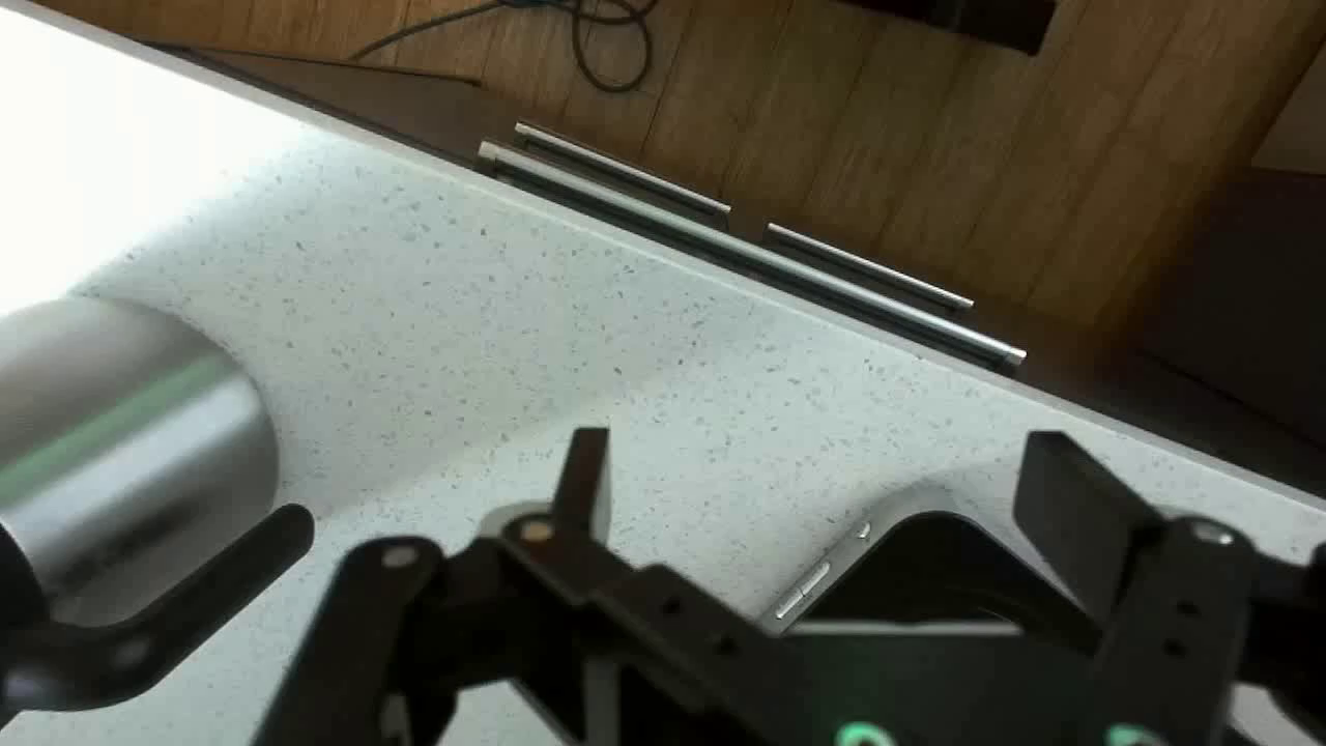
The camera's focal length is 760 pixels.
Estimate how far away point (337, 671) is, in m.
0.086
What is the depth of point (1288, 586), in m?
0.111
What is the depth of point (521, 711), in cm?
44.5
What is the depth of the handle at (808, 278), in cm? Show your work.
True size ≈ 32.4 cm
Edge pixels: (480, 149), (1021, 362)
Size in the image = √((1021 - 480)² + (362 - 149)²) = 581 px
Depth = focal length × true size / size in the image = 760 × 32.4 / 581 = 42.4 cm
